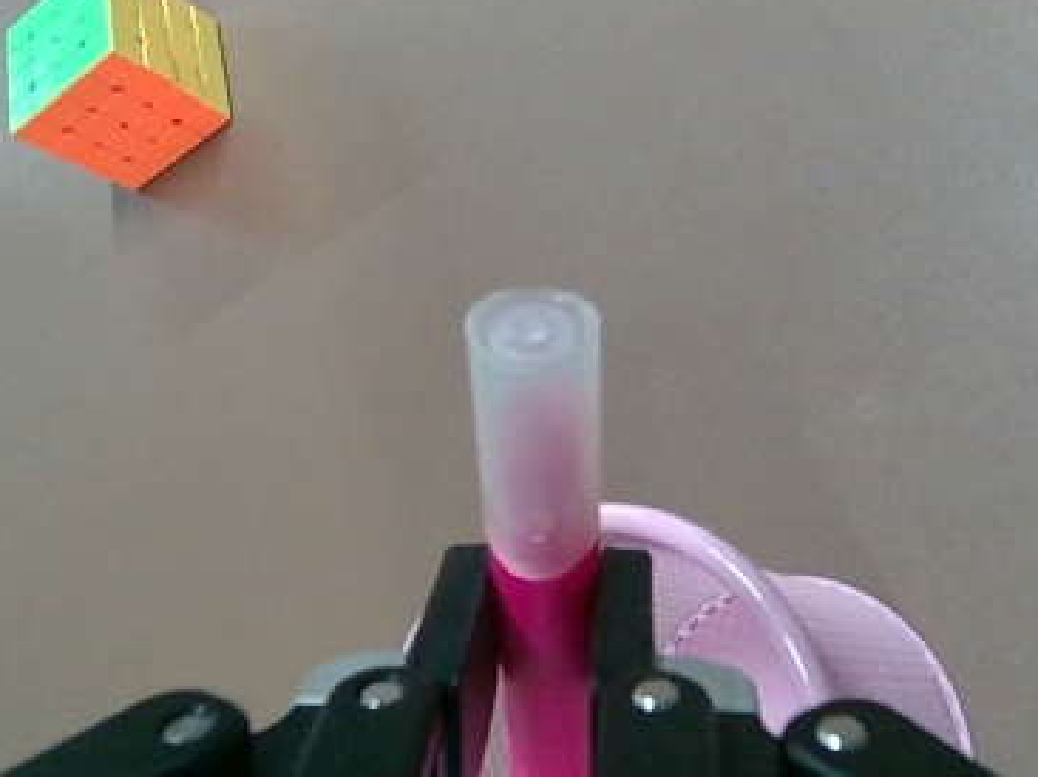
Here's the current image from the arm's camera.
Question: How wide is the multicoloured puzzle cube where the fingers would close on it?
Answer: roughly 8.8 cm

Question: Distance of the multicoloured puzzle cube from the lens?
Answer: roughly 40.8 cm

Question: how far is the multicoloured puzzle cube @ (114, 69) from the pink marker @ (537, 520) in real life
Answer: roughly 33.8 cm

